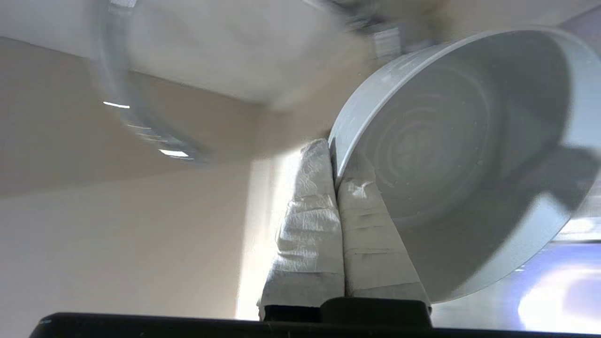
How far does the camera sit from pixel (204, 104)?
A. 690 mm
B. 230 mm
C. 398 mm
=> A. 690 mm
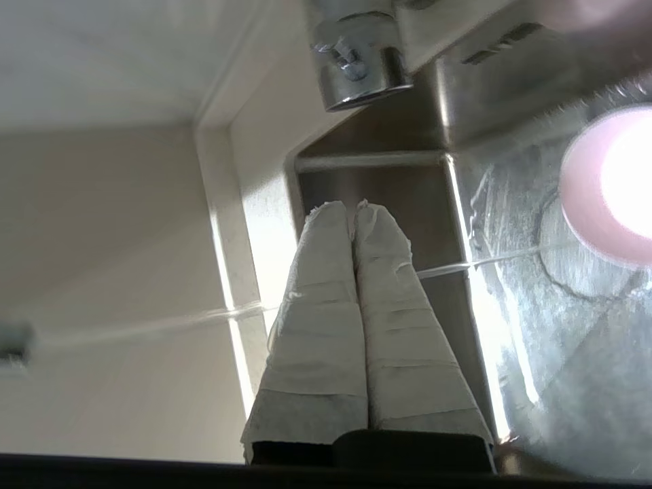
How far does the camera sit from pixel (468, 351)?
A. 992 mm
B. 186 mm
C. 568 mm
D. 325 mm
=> C. 568 mm
